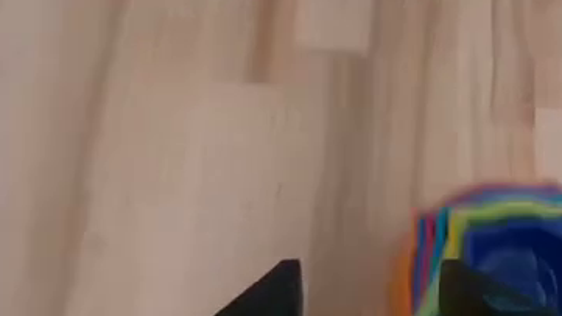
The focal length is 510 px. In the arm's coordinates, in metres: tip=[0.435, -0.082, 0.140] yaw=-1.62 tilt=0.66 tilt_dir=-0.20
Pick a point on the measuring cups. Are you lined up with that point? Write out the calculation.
Measuring cups: pixel (519, 266)
Where the gripper would land if lowered vertically: (319, 313)
Offset right in the picture ≈ 0.073 m
Offset up in the picture ≈ 0.016 m
Picture right, in the arm's axes = (cos(yaw), sin(yaw)) = (cos(-1.62), sin(-1.62)) = (-0.049, -0.999)
Picture up, in the arm's axes = (-sin(yaw), cos(yaw)) = (0.999, -0.049)
Move = offset right × picture right + offset up × picture up = 0.073 × (-0.049, -0.999) + 0.016 × (0.999, -0.049) = (0.012, -0.074) m
Goal = tip + move = (0.435, -0.082) + (0.012, -0.074) = (0.447, -0.156) m
Length of the move = √(0.012² + (-0.074)²) = 0.075 m
Lined up (within 0.02 m)? 0.075 ≥ 0.02, so no
